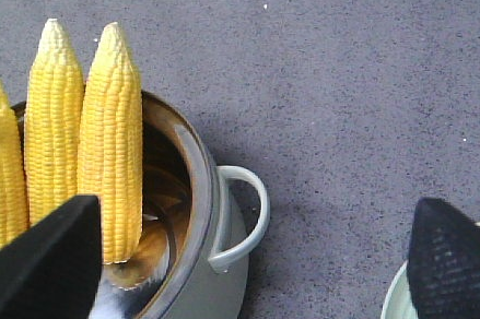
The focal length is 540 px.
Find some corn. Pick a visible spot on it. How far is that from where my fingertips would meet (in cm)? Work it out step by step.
Where the fingertips would meet: at (260, 237), depth: about 12.0 cm
Corn: at (109, 164), depth: about 39.6 cm
Forward = object depth - fingertip depth = 39.6 - 12.0 = 27.6 cm
Right of the fingertips: about -10.9 cm
Down from the fingertips: about 1.5 cm
Total distance = sqrt(forward^2 + right^2 + down^2) = sqrt(27.6^2 + (-10.9)^2 + 1.5^2) = 29.7 cm
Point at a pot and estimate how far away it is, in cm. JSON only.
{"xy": [165, 309], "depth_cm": 32.1}
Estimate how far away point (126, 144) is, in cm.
40.0
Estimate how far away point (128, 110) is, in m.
0.399
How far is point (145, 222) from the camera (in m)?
0.471
